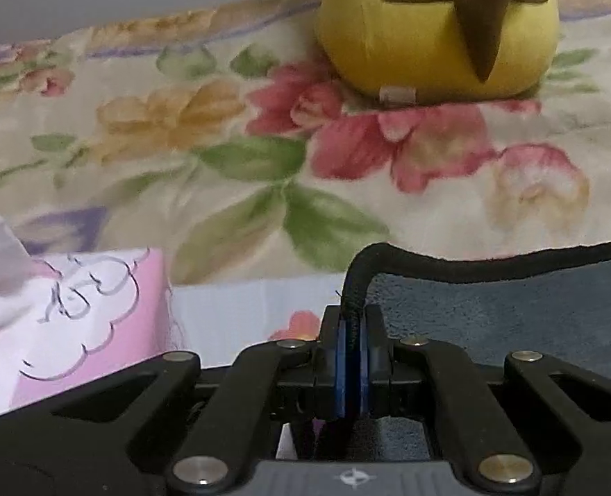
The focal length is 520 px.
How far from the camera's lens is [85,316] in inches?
6.63

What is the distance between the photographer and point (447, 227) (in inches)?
12.53

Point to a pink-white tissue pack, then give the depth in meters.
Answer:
[5, 329], 0.156 meters

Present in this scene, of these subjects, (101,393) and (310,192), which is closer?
(101,393)

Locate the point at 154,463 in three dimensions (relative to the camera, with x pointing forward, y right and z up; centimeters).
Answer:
(7.3, -2.4, -3.4)

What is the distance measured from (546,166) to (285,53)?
304 millimetres

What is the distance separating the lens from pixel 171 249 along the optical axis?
319mm

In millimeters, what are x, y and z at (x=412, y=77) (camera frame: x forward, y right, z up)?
(407, 88, 141)

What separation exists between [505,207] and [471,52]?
0.138 meters

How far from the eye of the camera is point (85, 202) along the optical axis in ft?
1.190

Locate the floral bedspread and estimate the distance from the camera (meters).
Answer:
(214, 135), 0.420 meters

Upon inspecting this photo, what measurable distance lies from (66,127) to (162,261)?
0.321 metres

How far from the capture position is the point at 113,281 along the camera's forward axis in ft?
0.600

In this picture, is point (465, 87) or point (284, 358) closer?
point (284, 358)

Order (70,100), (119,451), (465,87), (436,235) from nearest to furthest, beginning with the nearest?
(119,451)
(436,235)
(465,87)
(70,100)

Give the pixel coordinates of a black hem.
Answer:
(586,256)

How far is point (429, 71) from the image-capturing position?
0.398m

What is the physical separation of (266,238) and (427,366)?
0.228m

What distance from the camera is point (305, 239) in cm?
31.7

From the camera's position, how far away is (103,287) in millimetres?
180
